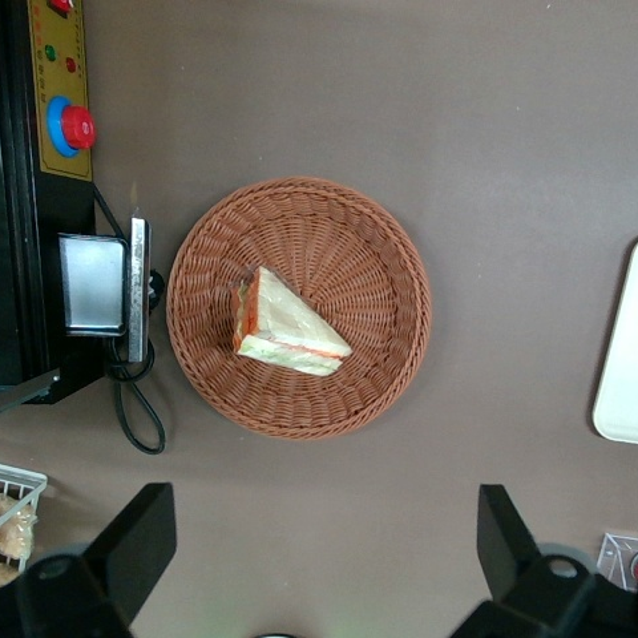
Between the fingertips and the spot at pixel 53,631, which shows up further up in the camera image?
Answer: the fingertips
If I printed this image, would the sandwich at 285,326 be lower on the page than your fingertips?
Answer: no
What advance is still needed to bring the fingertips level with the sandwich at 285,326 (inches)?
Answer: 14.3 in
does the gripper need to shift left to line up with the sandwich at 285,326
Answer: yes
